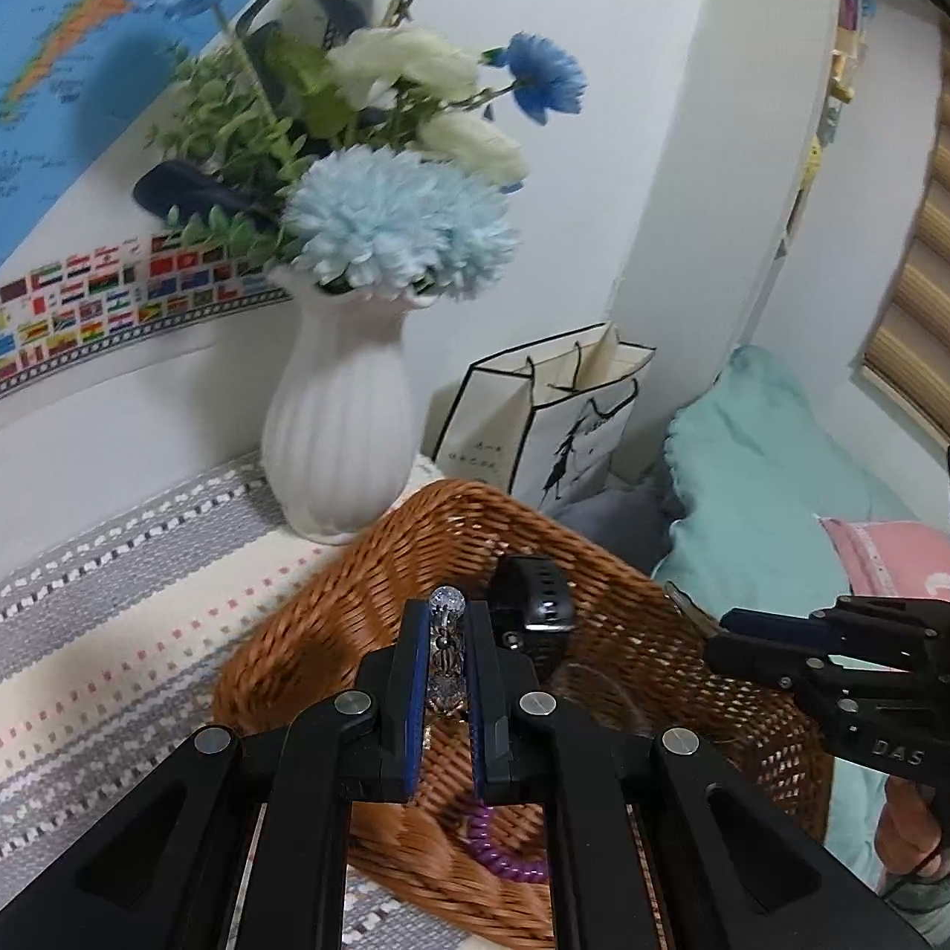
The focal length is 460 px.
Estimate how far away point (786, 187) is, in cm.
40.0
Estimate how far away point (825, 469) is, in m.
0.62
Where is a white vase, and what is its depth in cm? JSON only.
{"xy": [342, 422], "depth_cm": 21.9}
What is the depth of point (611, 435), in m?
0.66
